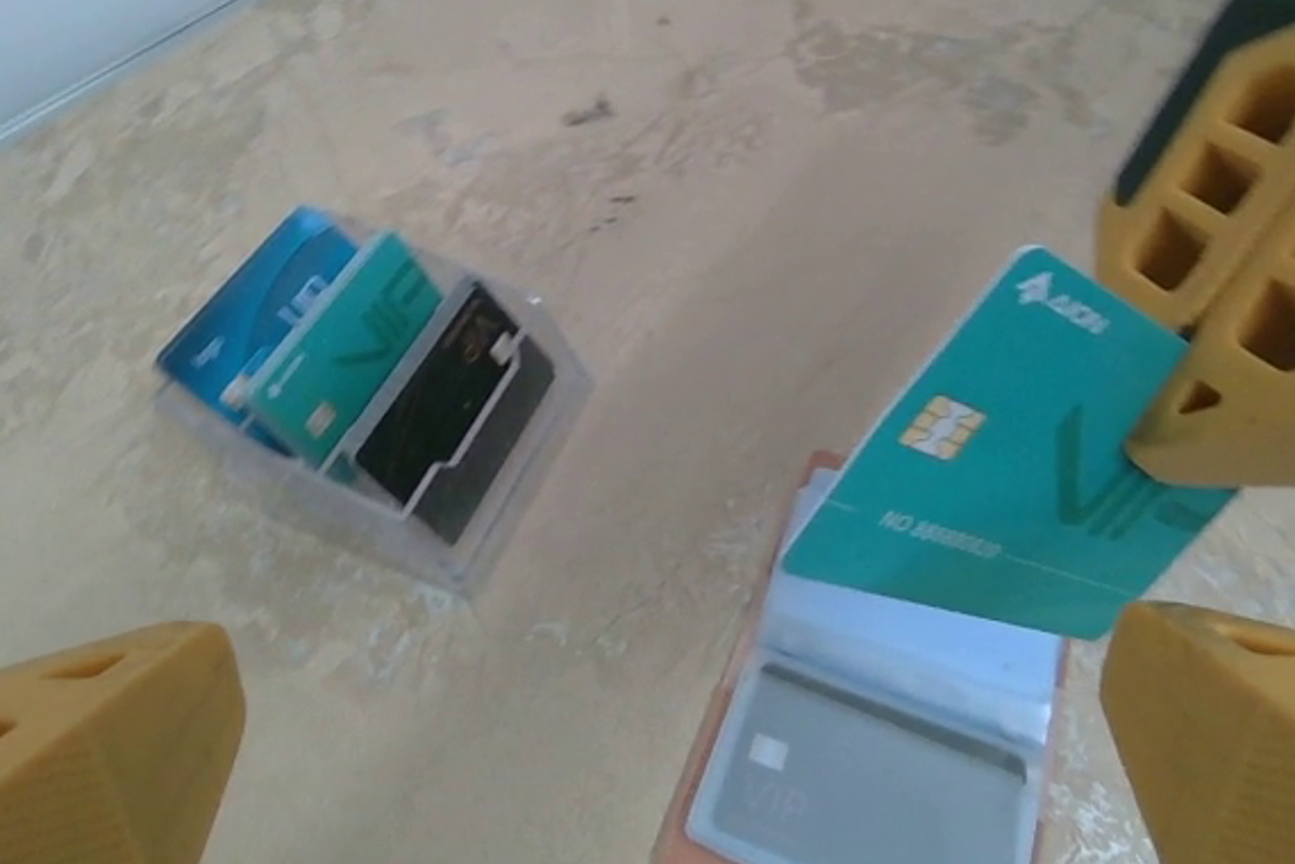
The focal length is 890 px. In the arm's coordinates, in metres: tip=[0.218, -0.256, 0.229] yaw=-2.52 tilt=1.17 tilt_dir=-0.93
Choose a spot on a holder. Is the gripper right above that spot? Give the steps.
Holder: at (721, 819)
Going straight down, the gripper lands: below the picture
Error right in the picture ≈ 0.009 m
Error up in the picture ≈ 0.027 m
Picture right, in the arm's axes = (cos(yaw), sin(yaw)) = (cos(-2.52), sin(-2.52)) = (-0.813, -0.582)
Picture up, in the arm's axes = (-sin(yaw), cos(yaw)) = (0.582, -0.813)
Move = error right × picture right + error up × picture up = 0.009 × (-0.813, -0.582) + 0.027 × (0.582, -0.813) = (0.008, -0.027) m
New position = tip + move = (0.218, -0.256) + (0.008, -0.027) = (0.226, -0.283) m
Length of the move = √(0.008² + (-0.027)²) = 0.028 m
Lined up (within 0.02 m)? 0.028 ≥ 0.02, so no
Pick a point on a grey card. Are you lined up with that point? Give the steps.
Grey card: at (846, 796)
Going straight down, the gripper lands: below the picture
Error right in the picture ≈ 0.048 m
Error up in the picture ≈ 0.032 m
Picture right, in the arm's axes = (cos(yaw), sin(yaw)) = (cos(-2.52), sin(-2.52)) = (-0.813, -0.582)
Picture up, in the arm's axes = (-sin(yaw), cos(yaw)) = (0.582, -0.813)
Move = error right × picture right + error up × picture up = 0.048 × (-0.813, -0.582) + 0.032 × (0.582, -0.813) = (-0.020, -0.054) m
New position = tip + move = (0.218, -0.256) + (-0.020, -0.054) = (0.198, -0.310) m
Length of the move = √((-0.020)² + (-0.054)²) = 0.058 m
Lined up (within 0.02 m)? 0.058 ≥ 0.02, so no
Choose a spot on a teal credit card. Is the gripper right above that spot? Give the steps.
Teal credit card: at (1000, 467)
Going straight down, the gripper lands: below the picture
Error right in the picture ≈ 0.049 m
Error up in the picture ≈ 0.032 m
Picture right, in the arm's axes = (cos(yaw), sin(yaw)) = (cos(-2.52), sin(-2.52)) = (-0.813, -0.582)
Picture up, in the arm's axes = (-sin(yaw), cos(yaw)) = (0.582, -0.813)
Move = error right × picture right + error up × picture up = 0.049 × (-0.813, -0.582) + 0.032 × (0.582, -0.813) = (-0.021, -0.055) m
New position = tip + move = (0.218, -0.256) + (-0.021, -0.055) = (0.197, -0.311) m
Length of the move = √((-0.021)² + (-0.055)²) = 0.059 m
Lined up (within 0.02 m)? 0.059 ≥ 0.02, so no
